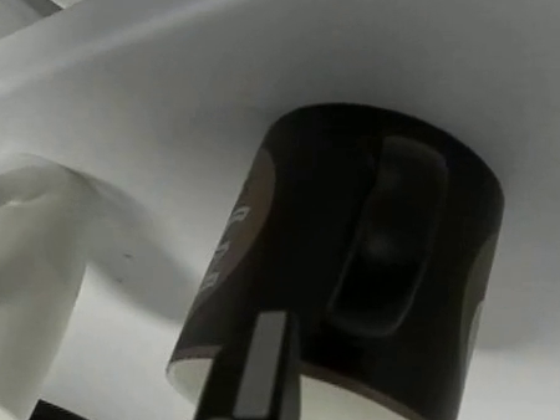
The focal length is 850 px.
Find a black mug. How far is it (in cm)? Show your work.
Pixel: (304, 226)
Opposite edges: (219, 244), (475, 321)
Size in the image = √((475 − 219)² + (321 − 244)²) = 267 px
Real size ≈ 8.2 cm
Depth = focal length × real size / size in the image = 850 × 8.2 / 267 = 26.1 cm
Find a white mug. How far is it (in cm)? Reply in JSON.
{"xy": [42, 305], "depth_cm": 34.0}
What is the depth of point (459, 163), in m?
0.263
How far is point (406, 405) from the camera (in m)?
0.232
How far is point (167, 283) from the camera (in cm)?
44.9
